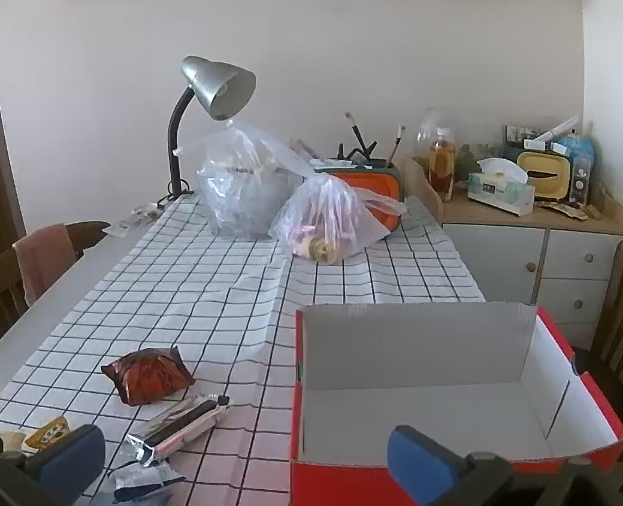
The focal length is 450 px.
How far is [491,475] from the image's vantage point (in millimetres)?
77

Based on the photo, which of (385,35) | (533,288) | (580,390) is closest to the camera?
(580,390)

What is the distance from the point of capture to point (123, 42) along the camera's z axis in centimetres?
111.7

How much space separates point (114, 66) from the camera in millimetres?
1141

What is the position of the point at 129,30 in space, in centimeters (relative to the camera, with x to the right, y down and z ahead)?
(-49.2, -66.7, 110.4)

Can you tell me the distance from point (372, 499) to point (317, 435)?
0.153m

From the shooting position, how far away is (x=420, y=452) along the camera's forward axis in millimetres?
102

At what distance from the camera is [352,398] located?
47.9cm

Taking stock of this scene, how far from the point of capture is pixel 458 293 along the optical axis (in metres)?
0.712

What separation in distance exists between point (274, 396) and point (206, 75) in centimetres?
73.8

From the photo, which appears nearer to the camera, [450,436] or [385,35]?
[450,436]

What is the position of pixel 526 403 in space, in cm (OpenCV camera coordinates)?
(25.7, 16.2, 45.6)

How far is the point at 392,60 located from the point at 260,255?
28.29 inches

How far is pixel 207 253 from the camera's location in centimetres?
87.9

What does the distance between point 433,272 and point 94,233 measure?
2.626ft

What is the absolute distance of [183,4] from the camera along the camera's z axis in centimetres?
108.7

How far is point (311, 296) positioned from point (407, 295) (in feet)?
0.507

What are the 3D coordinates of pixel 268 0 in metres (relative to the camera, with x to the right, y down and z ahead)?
(-0.094, -0.709, 1.097)

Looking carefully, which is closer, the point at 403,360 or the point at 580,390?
the point at 580,390

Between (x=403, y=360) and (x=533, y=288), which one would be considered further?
(x=533, y=288)

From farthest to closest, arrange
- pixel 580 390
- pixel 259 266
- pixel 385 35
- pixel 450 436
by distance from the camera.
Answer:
1. pixel 385 35
2. pixel 259 266
3. pixel 450 436
4. pixel 580 390

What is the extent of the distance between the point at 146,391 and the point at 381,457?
0.866ft

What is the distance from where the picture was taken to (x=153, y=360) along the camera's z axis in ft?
1.531
